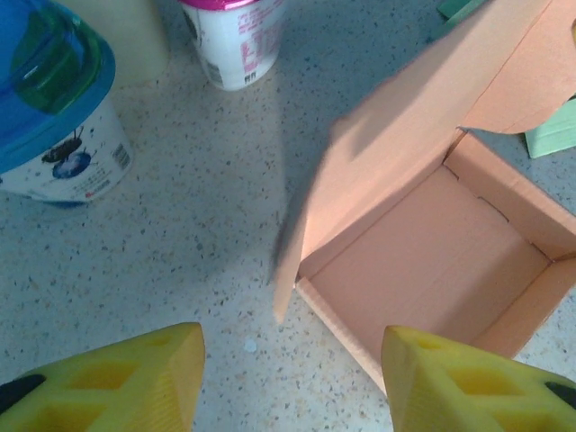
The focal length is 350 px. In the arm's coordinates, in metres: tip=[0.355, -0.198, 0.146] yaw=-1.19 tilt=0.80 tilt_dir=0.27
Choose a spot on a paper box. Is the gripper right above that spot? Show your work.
Paper box: pixel (418, 231)
Going straight down, the gripper lands at: (270, 337)
Error right in the image ≈ 0.101 m
Error up in the image ≈ 0.070 m
Image right, in the arm's axes = (cos(yaw), sin(yaw)) = (cos(-1.19), sin(-1.19)) = (0.372, -0.928)
Image up, in the arm's axes = (-sin(yaw), cos(yaw)) = (0.928, 0.372)
Move = error right × image right + error up × image up = 0.101 × (0.372, -0.928) + 0.070 × (0.928, 0.372) = (0.103, -0.068) m
Target = tip + move = (0.355, -0.198) + (0.103, -0.068) = (0.458, -0.266) m
Length of the move = √(0.103² + (-0.068)²) = 0.123 m
Lined up (within 0.02 m)? 0.123 ≥ 0.02, so no
